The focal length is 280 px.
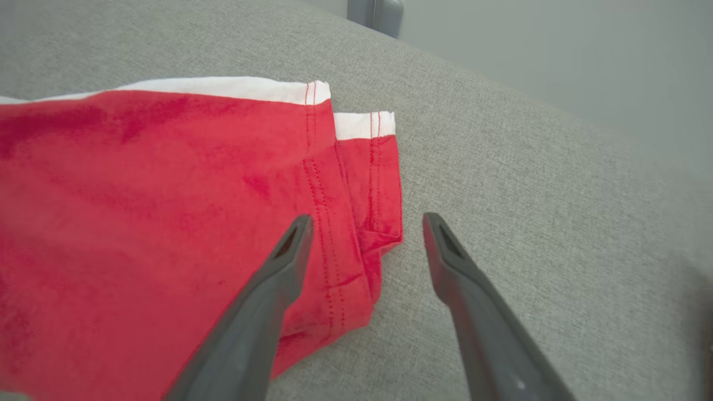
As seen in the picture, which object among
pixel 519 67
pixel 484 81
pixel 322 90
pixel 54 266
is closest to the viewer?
pixel 54 266

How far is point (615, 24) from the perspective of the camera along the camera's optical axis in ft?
1.152

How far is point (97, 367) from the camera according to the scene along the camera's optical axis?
11.3cm

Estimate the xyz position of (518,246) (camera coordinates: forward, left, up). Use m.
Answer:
(0.167, -0.098, -0.027)

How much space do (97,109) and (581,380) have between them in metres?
0.301

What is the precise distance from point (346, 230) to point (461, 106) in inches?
5.62

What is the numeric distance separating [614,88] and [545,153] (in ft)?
1.190

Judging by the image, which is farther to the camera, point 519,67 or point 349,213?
point 519,67

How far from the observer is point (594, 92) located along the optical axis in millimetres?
431

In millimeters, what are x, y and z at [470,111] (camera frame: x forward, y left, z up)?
(213, -88, 69)

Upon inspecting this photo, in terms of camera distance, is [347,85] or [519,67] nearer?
[347,85]

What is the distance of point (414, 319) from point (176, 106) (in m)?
0.181

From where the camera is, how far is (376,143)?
6.91 inches

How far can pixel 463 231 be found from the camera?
0.166m

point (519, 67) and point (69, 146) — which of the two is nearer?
point (69, 146)

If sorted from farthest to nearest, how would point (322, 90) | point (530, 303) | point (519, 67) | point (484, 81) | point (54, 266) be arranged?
point (519, 67)
point (484, 81)
point (322, 90)
point (530, 303)
point (54, 266)

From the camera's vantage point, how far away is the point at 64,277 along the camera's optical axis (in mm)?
122

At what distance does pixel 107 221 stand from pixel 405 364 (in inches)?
6.50

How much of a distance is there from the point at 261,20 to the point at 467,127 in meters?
0.193

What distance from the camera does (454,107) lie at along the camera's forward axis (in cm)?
21.2

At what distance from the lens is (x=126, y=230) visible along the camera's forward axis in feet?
0.440

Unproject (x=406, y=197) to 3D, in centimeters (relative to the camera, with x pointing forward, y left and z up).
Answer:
(17.1, -3.1, 0.2)

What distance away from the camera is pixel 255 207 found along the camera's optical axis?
0.485ft
